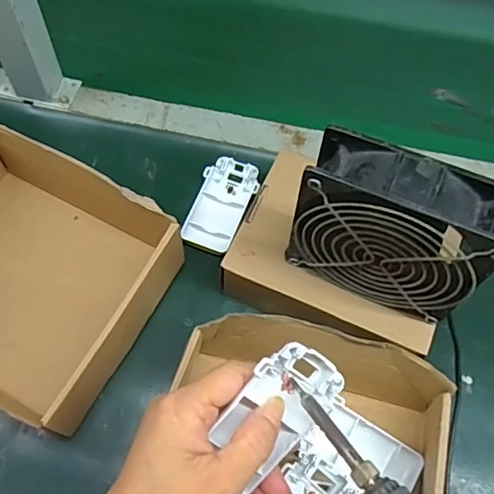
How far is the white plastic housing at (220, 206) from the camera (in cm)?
47.1
